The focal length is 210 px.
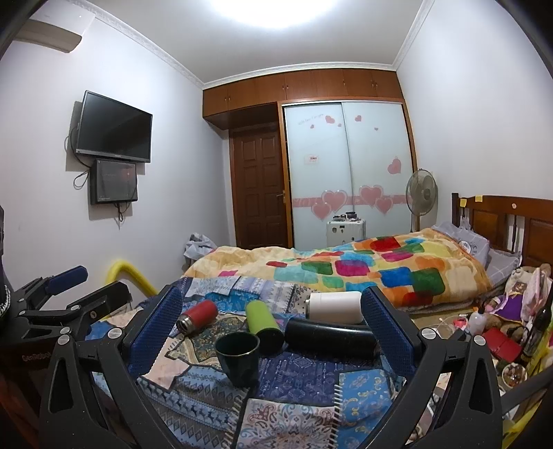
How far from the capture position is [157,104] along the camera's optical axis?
1.57 metres

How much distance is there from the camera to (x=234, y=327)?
1.667 feet

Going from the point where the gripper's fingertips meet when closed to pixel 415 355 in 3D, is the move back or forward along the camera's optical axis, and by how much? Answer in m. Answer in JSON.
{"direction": "back", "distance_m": 0.069}

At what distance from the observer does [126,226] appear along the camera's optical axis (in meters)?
1.33

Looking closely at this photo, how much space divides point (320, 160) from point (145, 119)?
182.5 centimetres

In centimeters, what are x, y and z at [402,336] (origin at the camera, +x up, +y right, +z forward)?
(-4.6, 5.7, 7.1)

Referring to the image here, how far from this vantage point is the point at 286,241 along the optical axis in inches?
120.02

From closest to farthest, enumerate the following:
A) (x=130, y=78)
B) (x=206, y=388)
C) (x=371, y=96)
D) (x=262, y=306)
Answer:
(x=206, y=388) < (x=262, y=306) < (x=130, y=78) < (x=371, y=96)

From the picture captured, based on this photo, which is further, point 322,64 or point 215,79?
point 215,79

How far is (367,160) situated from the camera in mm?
2121

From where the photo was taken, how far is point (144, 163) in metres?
1.51

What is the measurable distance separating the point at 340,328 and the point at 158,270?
1704 mm

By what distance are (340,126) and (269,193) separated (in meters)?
1.38

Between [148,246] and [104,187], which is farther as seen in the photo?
[148,246]

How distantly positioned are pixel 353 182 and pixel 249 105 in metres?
1.54

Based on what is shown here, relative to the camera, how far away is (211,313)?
1.728ft

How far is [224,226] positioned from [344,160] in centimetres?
189.1

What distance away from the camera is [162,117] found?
1679mm

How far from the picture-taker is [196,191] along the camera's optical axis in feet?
7.70

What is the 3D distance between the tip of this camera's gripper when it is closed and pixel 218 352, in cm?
22.4

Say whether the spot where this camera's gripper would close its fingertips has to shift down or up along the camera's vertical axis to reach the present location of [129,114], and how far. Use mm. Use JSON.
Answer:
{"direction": "up", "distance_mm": 908}

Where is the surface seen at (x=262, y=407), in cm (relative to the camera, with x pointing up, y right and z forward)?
(-27.4, -1.2, 24.4)

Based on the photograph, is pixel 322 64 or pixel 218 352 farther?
pixel 322 64

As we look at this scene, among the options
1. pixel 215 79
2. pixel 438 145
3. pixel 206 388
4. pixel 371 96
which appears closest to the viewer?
pixel 206 388

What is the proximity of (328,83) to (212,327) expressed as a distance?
2.65 meters

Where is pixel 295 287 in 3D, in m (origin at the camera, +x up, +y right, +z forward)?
(-0.219, 0.095, 0.783)

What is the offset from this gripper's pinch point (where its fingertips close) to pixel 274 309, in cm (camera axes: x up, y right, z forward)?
(-25.2, 1.3, 60.0)
